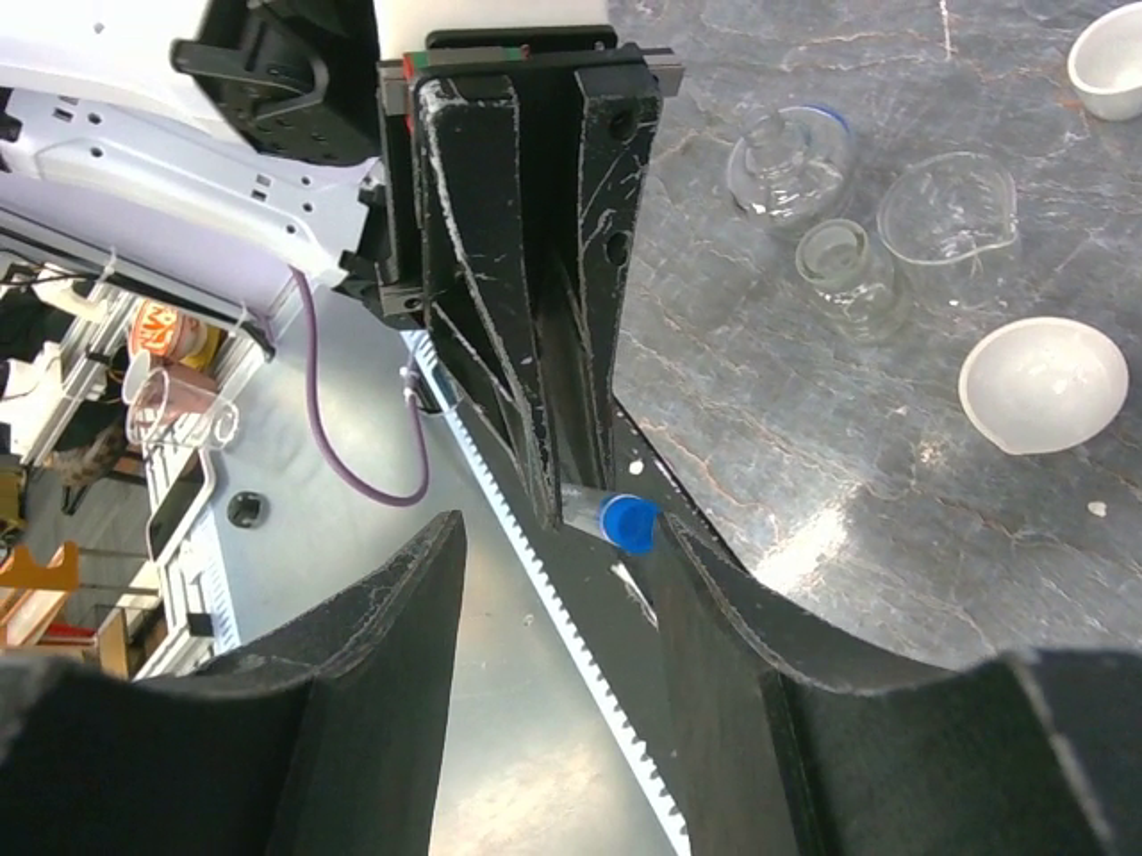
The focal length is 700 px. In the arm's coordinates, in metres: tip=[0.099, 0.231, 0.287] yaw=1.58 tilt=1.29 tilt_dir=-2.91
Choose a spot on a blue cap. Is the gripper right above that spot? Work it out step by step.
Blue cap: pixel (628, 516)
Spot straight below the gripper: (613, 541)
Offset right in the image: about 0.005 m
Offset up in the image: about 0.006 m
Image right, in the arm's axes = (cos(yaw), sin(yaw)) = (cos(1.58), sin(1.58)) = (-0.009, 1.000)
Image up, in the arm's axes = (-sin(yaw), cos(yaw)) = (-1.000, -0.009)
Move = offset right * image right + offset up * image up = 0.005 * (-0.009, 1.000) + 0.006 * (-1.000, -0.009) = (-0.006, 0.005) m
Goal = tip + move = (0.099, 0.231) + (-0.006, 0.005) = (0.093, 0.236) m
Length of the move = sqrt((-0.006)^2 + 0.005^2) = 0.008 m
Lined up (within 0.02 m)? 0.008 < 0.02, so yes
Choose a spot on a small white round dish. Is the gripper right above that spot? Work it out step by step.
Small white round dish: pixel (1044, 382)
Spot straight below the gripper: (613, 541)
Offset right in the image: about 0.090 m
Offset up in the image: about 0.101 m
Image right, in the arm's axes = (cos(yaw), sin(yaw)) = (cos(1.58), sin(1.58)) = (-0.009, 1.000)
Image up, in the arm's axes = (-sin(yaw), cos(yaw)) = (-1.000, -0.009)
Move = offset right * image right + offset up * image up = 0.090 * (-0.009, 1.000) + 0.101 * (-1.000, -0.009) = (-0.102, 0.089) m
Goal = tip + move = (0.099, 0.231) + (-0.102, 0.089) = (-0.003, 0.320) m
Length of the move = sqrt((-0.102)^2 + 0.089^2) = 0.135 m
Lined up (within 0.02 m)? 0.135 >= 0.02, so no
